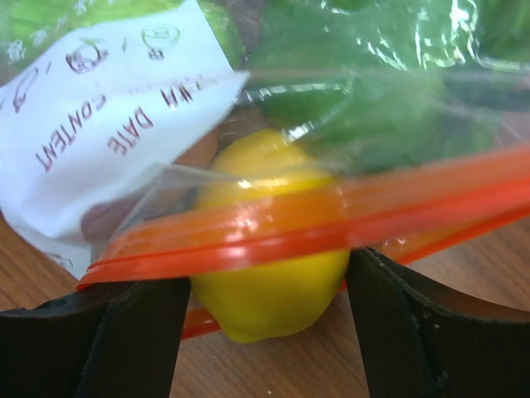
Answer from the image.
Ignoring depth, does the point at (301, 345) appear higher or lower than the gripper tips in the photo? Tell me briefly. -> The point at (301, 345) is lower in the photo.
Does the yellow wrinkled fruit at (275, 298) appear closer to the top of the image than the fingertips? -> No.
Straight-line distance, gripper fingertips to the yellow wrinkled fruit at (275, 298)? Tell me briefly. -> I'd put it at 39 millimetres.
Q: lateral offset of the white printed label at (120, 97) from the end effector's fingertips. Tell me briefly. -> Maybe 37 millimetres to the left.
